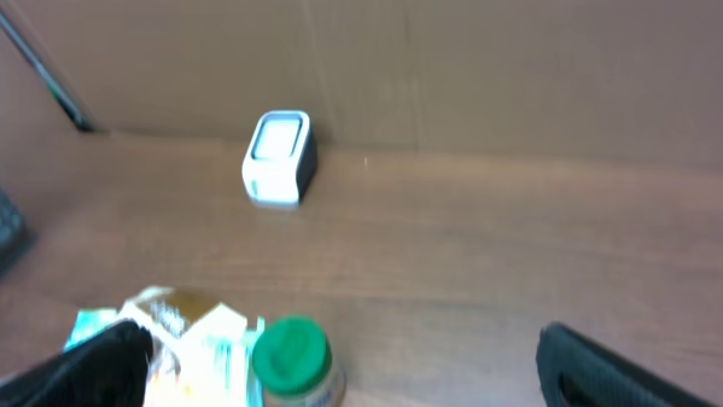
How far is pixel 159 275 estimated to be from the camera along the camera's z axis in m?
0.530

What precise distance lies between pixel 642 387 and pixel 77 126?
45.24 inches

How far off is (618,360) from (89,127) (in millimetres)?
1112

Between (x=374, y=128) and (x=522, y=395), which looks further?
(x=374, y=128)

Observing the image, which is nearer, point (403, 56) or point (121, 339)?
point (121, 339)

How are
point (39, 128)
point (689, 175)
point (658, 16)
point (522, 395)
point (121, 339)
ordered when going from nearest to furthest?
point (121, 339), point (522, 395), point (658, 16), point (689, 175), point (39, 128)

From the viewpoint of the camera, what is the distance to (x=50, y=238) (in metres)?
0.632

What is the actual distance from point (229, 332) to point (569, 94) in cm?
50.1

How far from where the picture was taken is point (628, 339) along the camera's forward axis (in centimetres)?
37.3

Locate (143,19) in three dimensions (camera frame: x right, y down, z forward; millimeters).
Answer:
(-361, -304, 630)

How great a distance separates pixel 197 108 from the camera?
73.8 cm

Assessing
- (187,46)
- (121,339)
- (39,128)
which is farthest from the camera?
(39,128)

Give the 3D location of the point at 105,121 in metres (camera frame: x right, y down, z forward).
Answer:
(-0.588, -0.188, 0.876)

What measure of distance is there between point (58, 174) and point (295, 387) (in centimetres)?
76.1

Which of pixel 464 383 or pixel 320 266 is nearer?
pixel 464 383

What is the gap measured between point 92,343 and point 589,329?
1.398ft

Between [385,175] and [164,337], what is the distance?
14.19 inches

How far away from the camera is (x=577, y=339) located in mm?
83

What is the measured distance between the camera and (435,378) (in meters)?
0.378

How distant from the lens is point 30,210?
0.700 m

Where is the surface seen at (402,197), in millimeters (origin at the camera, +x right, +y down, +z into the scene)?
(58, -9, 558)

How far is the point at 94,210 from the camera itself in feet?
2.182

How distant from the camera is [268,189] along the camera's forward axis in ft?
1.899
